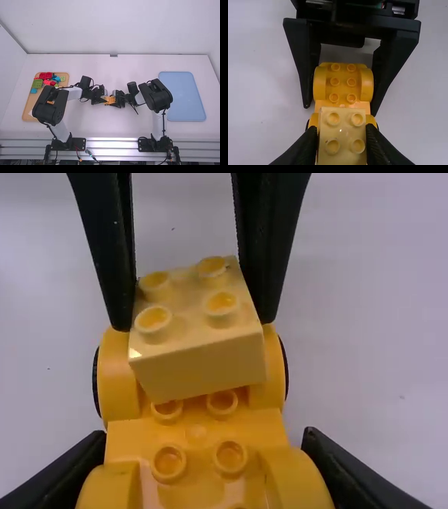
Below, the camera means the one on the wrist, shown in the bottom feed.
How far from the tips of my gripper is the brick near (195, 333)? 41 millimeters
